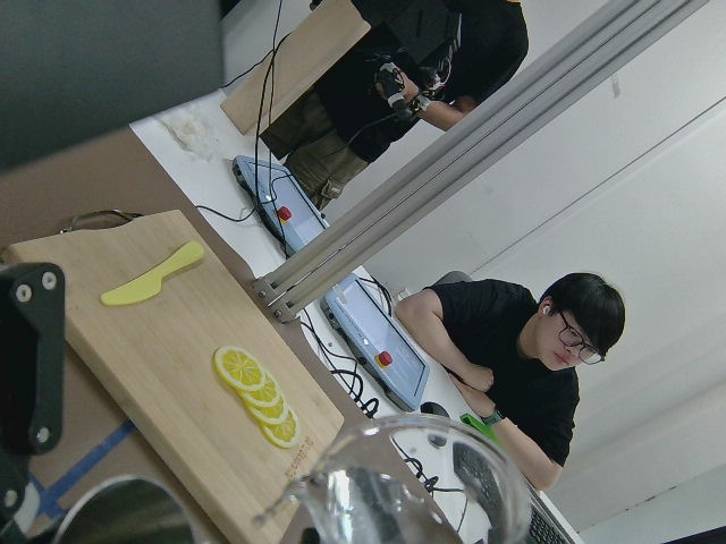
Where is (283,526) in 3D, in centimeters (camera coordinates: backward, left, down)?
(-46.3, 7.2, 22.6)

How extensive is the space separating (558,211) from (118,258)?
225.5 cm

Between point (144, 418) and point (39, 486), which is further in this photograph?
point (144, 418)

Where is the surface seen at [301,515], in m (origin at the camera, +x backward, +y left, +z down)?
(-0.515, 0.062, 0.241)

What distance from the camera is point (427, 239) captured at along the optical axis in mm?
2593

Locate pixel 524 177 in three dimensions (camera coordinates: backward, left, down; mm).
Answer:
(-2420, -739, -429)

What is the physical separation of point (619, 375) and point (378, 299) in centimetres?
183.1

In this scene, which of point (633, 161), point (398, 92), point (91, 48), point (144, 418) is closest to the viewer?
point (91, 48)

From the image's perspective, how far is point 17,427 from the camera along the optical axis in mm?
149

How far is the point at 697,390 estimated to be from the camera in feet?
7.401

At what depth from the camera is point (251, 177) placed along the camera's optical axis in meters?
1.101

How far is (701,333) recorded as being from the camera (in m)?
2.442

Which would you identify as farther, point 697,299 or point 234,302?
point 697,299

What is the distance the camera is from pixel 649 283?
243.8cm

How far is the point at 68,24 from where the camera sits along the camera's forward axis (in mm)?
61

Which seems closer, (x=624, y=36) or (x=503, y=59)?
(x=624, y=36)

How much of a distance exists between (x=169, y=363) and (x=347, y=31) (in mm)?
954

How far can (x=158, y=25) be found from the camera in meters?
0.077

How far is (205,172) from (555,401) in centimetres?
106.9

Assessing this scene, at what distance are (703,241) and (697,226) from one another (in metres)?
0.081

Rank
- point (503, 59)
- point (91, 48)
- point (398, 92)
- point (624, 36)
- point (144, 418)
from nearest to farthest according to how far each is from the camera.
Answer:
point (91, 48) → point (144, 418) → point (624, 36) → point (398, 92) → point (503, 59)

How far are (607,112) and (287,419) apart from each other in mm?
2232

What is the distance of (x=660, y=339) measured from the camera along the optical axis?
2493 mm
